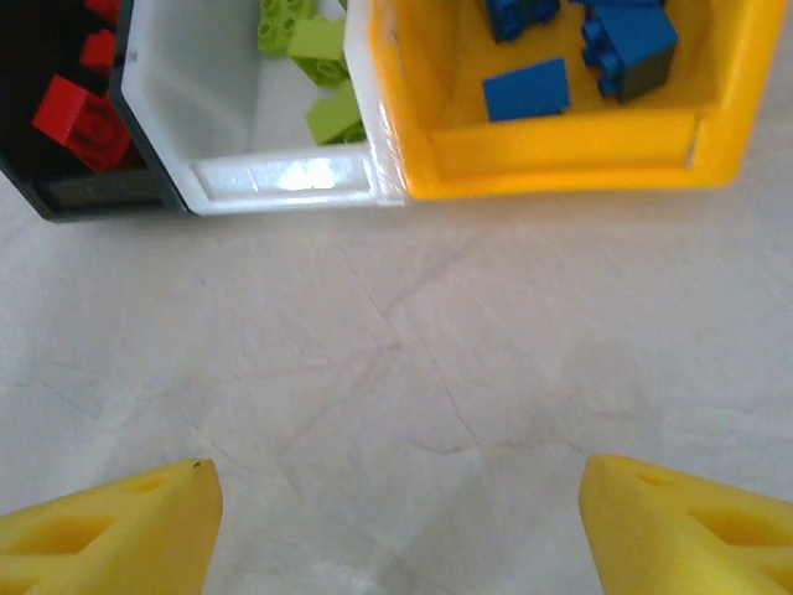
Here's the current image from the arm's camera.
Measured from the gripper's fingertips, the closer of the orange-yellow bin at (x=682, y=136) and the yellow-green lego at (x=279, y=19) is the orange-yellow bin.
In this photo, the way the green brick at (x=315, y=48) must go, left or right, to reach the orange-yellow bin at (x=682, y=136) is right.
